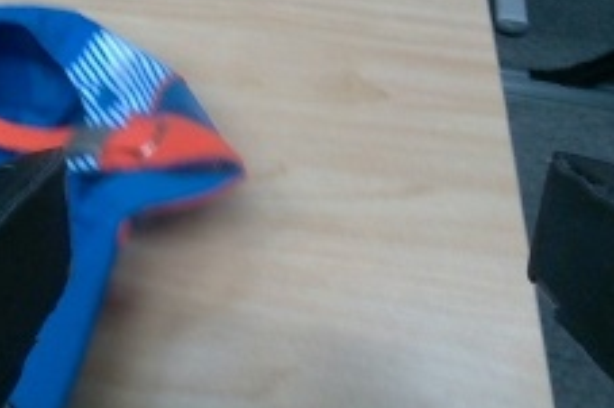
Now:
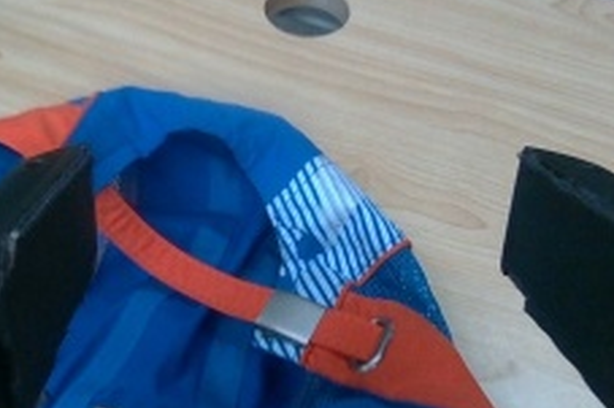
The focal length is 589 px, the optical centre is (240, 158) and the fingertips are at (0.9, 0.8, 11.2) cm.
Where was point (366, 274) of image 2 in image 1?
[150, 105]
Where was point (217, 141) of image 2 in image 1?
[22, 31]
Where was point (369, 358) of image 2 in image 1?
[150, 150]
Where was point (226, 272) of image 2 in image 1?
[43, 127]
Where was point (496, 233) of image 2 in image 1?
[274, 90]
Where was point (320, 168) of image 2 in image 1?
[105, 35]
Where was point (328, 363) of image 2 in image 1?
[120, 159]
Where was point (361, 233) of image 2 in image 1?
[142, 75]
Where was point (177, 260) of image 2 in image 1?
[0, 126]
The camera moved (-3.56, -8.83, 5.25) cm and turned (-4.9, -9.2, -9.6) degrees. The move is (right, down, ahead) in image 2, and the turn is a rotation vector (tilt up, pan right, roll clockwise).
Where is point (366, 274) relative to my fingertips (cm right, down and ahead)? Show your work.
In image 1: (150, 105)
Lens distortion: small
Corrected for the turn = (150, 105) rotated by (4.9, 9.2, 9.6) degrees = (259, 48)
Parallax in y = 48 − 274 = -226 px
Pixels from centre = 48 − 158 = -110 px
Depth = (focal length × move down − pixels from centre × move ahead) ÷ parallax = (589 × (-8.83) − (-110) × 5.25) ÷ (-226) = (-5200.87 − (-577.5)) ÷ (-226) = -4623.37 ÷ (-226) = 20.5 cm
Right of the camera = (x − centre x) × depth ÷ focal length = (366 − 240) × 20.5 ÷ 589 = 4.4 cm
Down from the camera = (y − centre y) × depth ÷ focal length = (274 − 158) × 20.5 ÷ 589 = 4.0 cm
Offset = (right, down, depth) − fingertips = (4.4, 4.0, 20.5) − (0.9, 0.8, 11.2) = (3.5, 3.2, 9.3) cm
Between the fingers? no
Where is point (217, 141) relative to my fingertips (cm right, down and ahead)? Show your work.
In image 1: (22, 31)
Lens distortion: small
Corrected for the turn = (22, 31) rotated by (4.9, 9.2, 9.6) degrees = (148, -43)
Parallax in y = -43 − 141 = -184 px
Pixels from centre = -43 − 158 = -201 px
Depth = (focal length × move down − pixels from centre × move ahead) ÷ parallax = (589 × (-8.83) − (-201) × 5.25) ÷ (-184) = (-5200.87 − (-1055.25)) ÷ (-184) = -4145.62 ÷ (-184) = 22.5 cm
Right of the camera = (x − centre x) × depth ÷ focal length = (217 − 240) × 22.5 ÷ 589 = -0.9 cm
Down from the camera = (y − centre y) × depth ÷ focal length = (141 − 158) × 22.5 ÷ 589 = -0.6 cm
Offset = (right, down, depth) − fingertips = (-0.9, -0.6, 22.5) − (0.9, 0.8, 11.2) = (-1.8, -1.4, 11.3) cm
Between the fingers? no
